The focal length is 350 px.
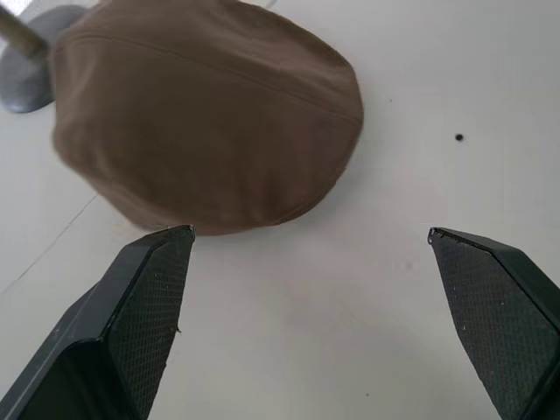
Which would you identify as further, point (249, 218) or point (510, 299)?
point (249, 218)

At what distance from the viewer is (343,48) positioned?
282 mm

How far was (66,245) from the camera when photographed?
0.316 metres

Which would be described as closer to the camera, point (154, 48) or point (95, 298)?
point (95, 298)

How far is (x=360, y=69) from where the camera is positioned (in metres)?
0.268

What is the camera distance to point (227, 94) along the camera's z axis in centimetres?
21.1

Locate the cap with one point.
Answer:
(206, 115)

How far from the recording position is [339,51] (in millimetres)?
283

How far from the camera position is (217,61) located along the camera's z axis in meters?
0.211

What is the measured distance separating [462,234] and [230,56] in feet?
0.595

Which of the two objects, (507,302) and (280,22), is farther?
(280,22)

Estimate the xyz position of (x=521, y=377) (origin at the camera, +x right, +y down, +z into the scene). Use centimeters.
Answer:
(4.6, 3.2, 6.5)

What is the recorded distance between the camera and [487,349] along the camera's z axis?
0.248 ft

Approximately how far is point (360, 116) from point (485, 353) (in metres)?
0.191

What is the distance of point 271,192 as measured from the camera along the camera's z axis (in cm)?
22.3

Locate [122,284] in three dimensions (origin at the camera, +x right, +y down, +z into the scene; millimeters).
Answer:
(-30, 14, 65)

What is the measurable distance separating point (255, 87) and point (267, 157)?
4.5 centimetres

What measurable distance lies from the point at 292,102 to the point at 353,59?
0.086m
